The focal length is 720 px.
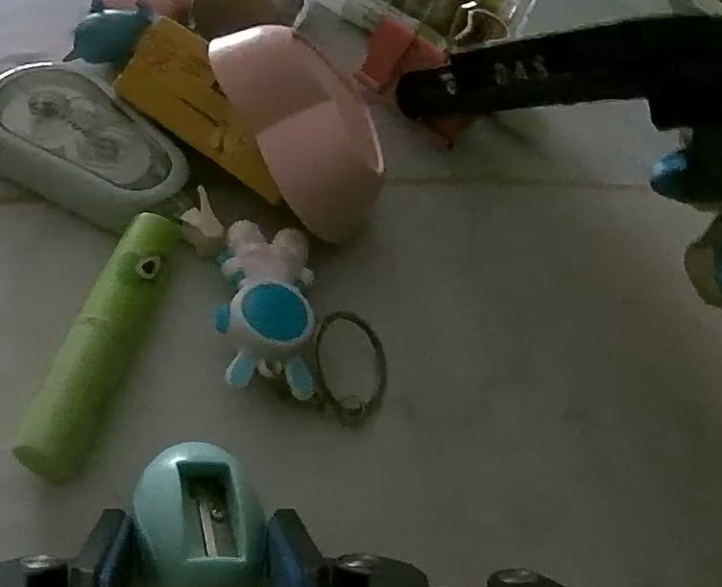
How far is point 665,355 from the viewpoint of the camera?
0.268 metres

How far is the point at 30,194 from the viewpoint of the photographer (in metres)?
0.211

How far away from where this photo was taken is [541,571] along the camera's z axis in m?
0.195

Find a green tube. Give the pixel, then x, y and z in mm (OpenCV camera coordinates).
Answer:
[101, 346], at (-65, 13, 172)

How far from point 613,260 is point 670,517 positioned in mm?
109

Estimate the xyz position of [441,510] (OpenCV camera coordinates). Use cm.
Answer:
(2.4, 6.0, 19.5)

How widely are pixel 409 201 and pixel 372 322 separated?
6.0 centimetres

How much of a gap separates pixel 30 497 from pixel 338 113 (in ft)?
0.455

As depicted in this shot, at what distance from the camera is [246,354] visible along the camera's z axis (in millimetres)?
189

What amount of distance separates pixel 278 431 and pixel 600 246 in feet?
0.553

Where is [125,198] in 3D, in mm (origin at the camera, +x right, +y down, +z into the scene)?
(-68, -29, 203)

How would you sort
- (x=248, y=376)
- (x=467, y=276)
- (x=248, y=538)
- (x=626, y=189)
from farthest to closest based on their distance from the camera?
1. (x=626, y=189)
2. (x=467, y=276)
3. (x=248, y=376)
4. (x=248, y=538)

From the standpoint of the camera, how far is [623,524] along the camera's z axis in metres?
0.216

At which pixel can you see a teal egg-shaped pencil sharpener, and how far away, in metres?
(199, 535), 0.134 metres

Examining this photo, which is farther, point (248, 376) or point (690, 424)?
point (690, 424)

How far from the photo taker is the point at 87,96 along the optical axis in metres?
0.225

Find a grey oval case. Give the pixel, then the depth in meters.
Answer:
(77, 154), 0.211 meters

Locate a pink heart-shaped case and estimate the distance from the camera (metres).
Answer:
(298, 130), 0.208 metres

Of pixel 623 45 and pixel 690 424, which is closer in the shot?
pixel 623 45

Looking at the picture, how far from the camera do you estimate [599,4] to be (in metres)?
0.464

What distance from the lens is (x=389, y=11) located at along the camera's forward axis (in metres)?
0.317
